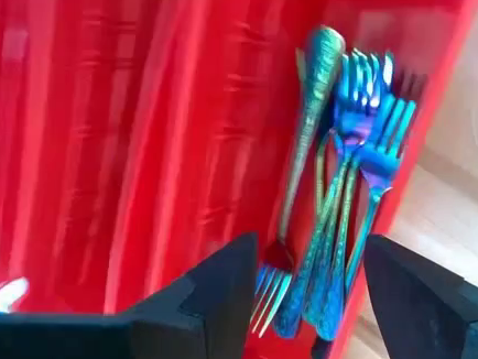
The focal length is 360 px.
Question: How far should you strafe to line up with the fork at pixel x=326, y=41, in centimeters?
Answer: 1.4 right

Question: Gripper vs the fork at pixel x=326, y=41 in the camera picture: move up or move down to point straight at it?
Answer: up

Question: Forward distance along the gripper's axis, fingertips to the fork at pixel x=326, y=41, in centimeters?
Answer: 10.9

